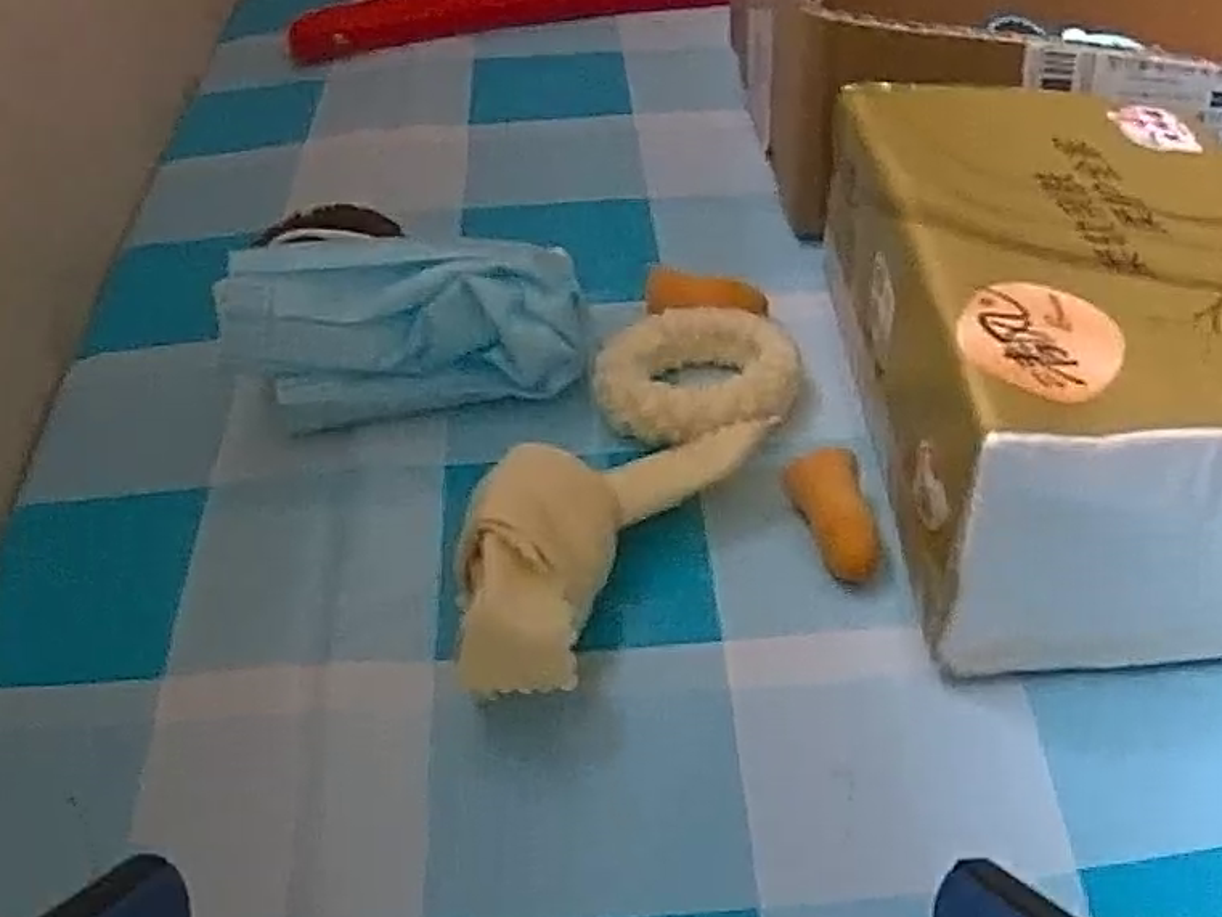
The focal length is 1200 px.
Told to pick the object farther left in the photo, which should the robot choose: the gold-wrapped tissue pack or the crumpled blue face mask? the crumpled blue face mask
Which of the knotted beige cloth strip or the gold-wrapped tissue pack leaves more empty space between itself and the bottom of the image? the gold-wrapped tissue pack
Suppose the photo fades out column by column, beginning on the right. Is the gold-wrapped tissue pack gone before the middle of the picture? yes
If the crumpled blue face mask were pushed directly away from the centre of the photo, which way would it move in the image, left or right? left
